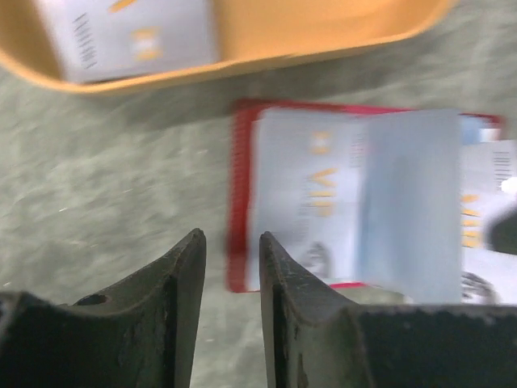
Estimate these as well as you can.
Q: Check whether the pale VIP card located at (309, 194) sits less than 0.023 m away from the jaw tips.
A: Nope.
Q: is it lined up with the holder located at (232, 243) within 0.019 m or not
A: Nope.
